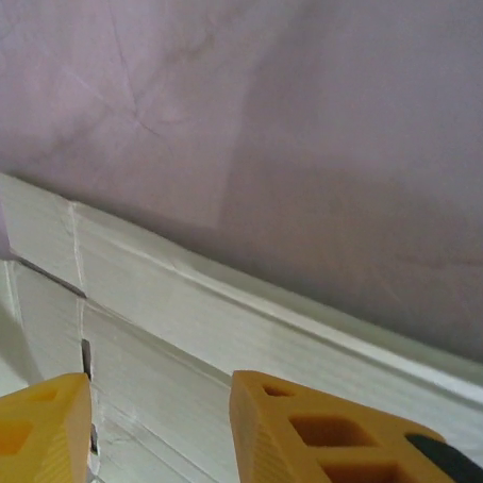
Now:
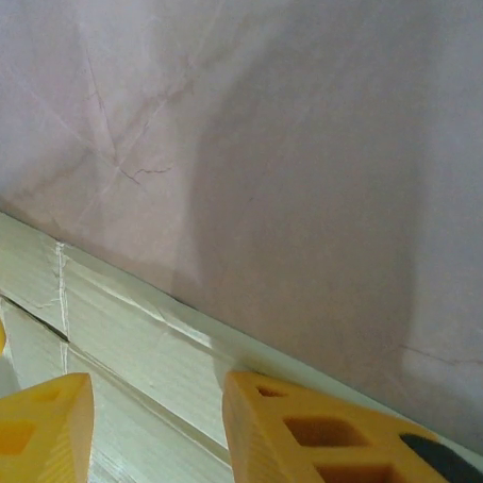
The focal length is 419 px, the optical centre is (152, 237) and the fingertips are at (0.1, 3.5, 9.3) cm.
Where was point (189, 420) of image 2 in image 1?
[206, 359]
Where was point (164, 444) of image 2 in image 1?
[181, 385]
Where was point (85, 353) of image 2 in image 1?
[102, 307]
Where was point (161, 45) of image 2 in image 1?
[183, 4]
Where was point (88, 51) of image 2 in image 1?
[112, 13]
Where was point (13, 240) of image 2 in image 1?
[26, 204]
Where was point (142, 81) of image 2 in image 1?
[164, 38]
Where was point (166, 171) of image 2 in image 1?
[184, 121]
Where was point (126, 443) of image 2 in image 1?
[141, 391]
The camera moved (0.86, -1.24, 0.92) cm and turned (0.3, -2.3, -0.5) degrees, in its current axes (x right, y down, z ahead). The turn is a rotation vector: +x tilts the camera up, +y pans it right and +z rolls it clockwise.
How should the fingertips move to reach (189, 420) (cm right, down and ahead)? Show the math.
Match in image 1: (206, 359)
Lens distortion: small
Without the rotation = (206, 359) rotated by (-0.3, 2.3, 0.5) degrees = (222, 363)
Disparity in y = 363 - 420 = -57 px
Pixels from centre = 363 - 237 = 126 px
Depth = (focal length · move down - pixels from centre · move ahead) / disparity = (419 · (-1.24) - 126 · 0.92) / (-57) = (-519.56 - 115.92) / (-57) = -635.48 / (-57) = 11.1 cm
Right of the camera = (x - centre x) · depth / focal length = (189 - 152) · 11.1 / 419 = 1.0 cm
Down from the camera = (y - centre y) · depth / focal length = (420 - 237) · 11.1 / 419 = 4.8 cm
From the fingertips = (right, down, depth) - fingertips = (1.0, 4.8, 11.1) - (0.1, 3.5, 9.3) = (0.9, 1.3, 1.8) cm
Would closing now pinch that exact spot? no
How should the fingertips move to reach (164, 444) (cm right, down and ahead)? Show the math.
Match in image 1: (181, 385)
Lens distortion: small
Without the rotation = (181, 385) rotated by (-0.3, 2.3, 0.5) degrees = (197, 388)
Disparity in y = 388 - 444 = -56 px
Pixels from centre = 388 - 237 = 151 px
Depth = (focal length · move down - pixels from centre · move ahead) / disparity = (419 · (-1.24) - 151 · 0.92) / (-56) = (-519.56 - 138.92) / (-56) = -658.48 / (-56) = 11.8 cm
Right of the camera = (x - centre x) · depth / focal length = (164 - 152) · 11.8 / 419 = 0.3 cm
Down from the camera = (y - centre y) · depth / focal length = (444 - 237) · 11.8 / 419 = 5.8 cm
From the fingertips = (right, down, depth) - fingertips = (0.3, 5.8, 11.8) - (0.1, 3.5, 9.3) = (0.2, 2.3, 2.5) cm
Would closing now pinch that exact spot? no
